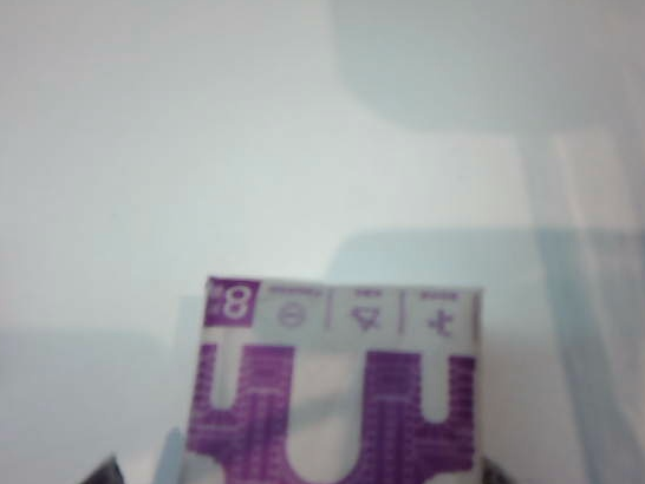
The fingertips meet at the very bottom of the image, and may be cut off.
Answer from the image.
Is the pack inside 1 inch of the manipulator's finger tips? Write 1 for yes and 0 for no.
1
